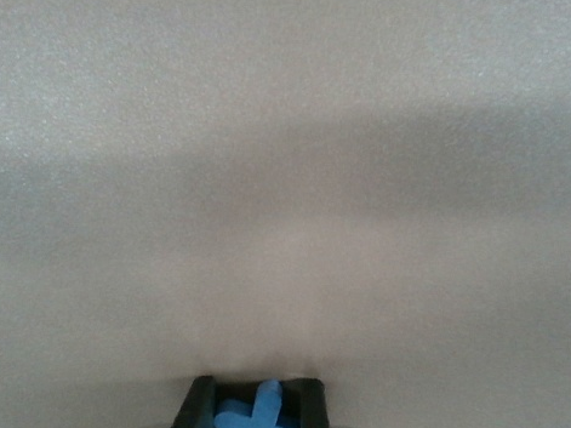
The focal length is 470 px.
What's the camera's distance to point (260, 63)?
135 millimeters
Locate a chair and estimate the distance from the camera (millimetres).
not found
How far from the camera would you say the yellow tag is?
not in frame
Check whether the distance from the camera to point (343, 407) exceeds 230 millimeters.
no
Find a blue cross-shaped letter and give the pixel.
(260, 427)
